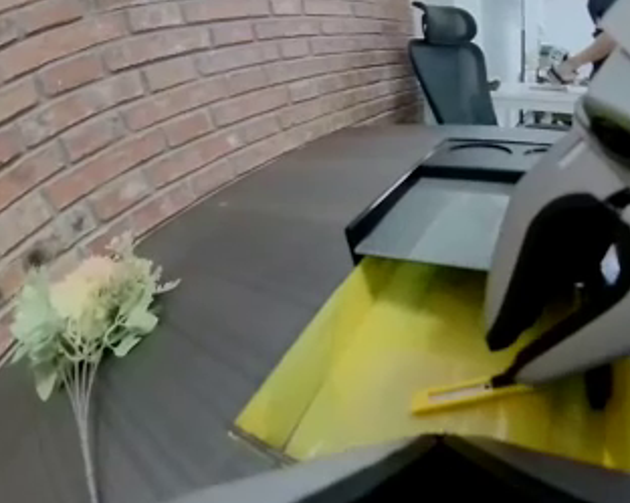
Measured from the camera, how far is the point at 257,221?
19.93 inches

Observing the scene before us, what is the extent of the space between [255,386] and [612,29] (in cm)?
28.5

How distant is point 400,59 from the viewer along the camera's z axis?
1.15m

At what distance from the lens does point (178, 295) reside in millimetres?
388

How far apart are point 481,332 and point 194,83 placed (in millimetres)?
721

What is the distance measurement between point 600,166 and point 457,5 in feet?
4.99

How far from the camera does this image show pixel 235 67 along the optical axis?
2.281 feet

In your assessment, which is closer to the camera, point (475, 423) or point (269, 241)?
point (475, 423)

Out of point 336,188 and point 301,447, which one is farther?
point 336,188

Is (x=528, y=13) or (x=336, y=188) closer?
(x=336, y=188)

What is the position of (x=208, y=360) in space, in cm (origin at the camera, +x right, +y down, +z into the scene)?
(-9.9, 9.4, 27.4)

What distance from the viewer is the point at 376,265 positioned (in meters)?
0.25

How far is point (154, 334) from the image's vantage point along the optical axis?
33.7 centimetres

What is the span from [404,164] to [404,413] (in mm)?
488

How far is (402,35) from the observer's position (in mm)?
1124

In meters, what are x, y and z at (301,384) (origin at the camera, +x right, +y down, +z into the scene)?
(-0.011, 0.084, 0.188)

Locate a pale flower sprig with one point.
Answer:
(81,312)

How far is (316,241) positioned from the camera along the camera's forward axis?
394 mm
